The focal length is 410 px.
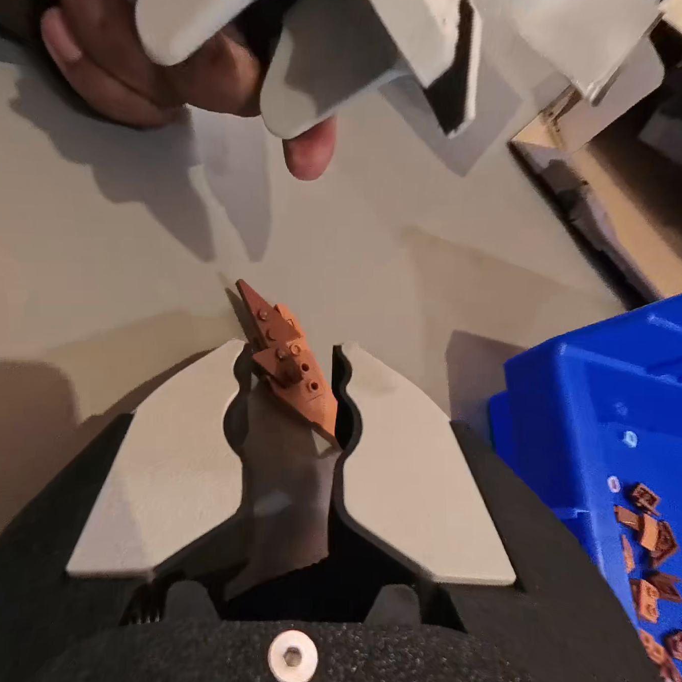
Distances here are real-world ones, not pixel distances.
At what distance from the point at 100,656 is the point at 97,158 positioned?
167 millimetres

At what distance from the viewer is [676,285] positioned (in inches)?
13.93

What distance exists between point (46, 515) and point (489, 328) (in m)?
0.217

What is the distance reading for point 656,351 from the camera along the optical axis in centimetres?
17.3

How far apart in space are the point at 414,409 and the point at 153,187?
0.445ft

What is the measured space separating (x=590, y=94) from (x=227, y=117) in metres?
0.167

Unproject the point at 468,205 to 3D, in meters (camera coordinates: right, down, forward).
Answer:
(0.074, -0.079, 0.264)

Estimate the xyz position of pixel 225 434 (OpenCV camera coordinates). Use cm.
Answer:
(-2.6, 2.1, 8.5)

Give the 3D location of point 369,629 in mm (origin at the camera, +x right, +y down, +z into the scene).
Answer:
(3, 38, 51)

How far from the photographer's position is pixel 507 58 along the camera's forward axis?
360mm

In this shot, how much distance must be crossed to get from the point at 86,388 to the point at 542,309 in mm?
248

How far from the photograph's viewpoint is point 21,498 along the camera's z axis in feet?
0.338

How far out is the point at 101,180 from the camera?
151mm

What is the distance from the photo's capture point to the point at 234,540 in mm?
67

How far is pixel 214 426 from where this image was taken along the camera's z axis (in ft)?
0.284

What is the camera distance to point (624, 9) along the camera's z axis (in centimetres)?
26.2

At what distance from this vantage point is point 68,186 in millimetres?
144
